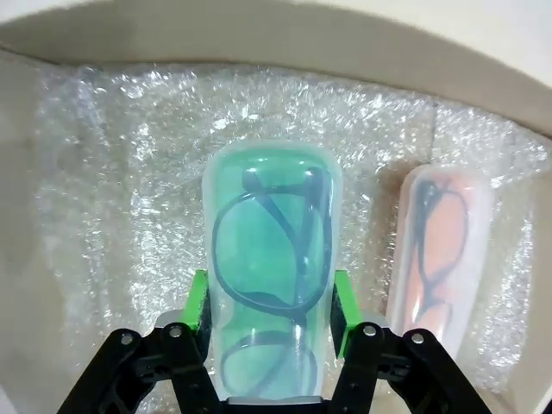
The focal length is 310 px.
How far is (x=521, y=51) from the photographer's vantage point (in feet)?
0.28

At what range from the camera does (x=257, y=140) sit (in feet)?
0.54

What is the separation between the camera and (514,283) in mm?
203

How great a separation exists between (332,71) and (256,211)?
0.08m

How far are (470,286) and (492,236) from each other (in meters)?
0.04

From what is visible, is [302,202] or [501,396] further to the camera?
[501,396]

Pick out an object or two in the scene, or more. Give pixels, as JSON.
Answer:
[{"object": "mint green glasses case", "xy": [268, 250]}, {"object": "pink glasses case", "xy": [440, 242]}]

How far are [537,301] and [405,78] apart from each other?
214 millimetres

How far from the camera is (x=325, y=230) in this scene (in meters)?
0.13

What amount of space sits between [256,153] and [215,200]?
0.03m

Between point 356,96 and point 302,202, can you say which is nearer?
point 302,202

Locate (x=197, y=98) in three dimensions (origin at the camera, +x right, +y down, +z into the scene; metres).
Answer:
(-0.042, -0.061, 0.156)

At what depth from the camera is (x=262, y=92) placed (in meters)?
0.16

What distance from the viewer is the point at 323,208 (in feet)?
0.42

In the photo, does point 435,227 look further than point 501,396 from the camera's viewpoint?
No

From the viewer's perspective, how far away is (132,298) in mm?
177

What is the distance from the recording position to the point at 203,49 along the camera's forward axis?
0.12m

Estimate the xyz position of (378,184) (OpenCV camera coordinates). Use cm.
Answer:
(6.1, -1.8, 18.2)
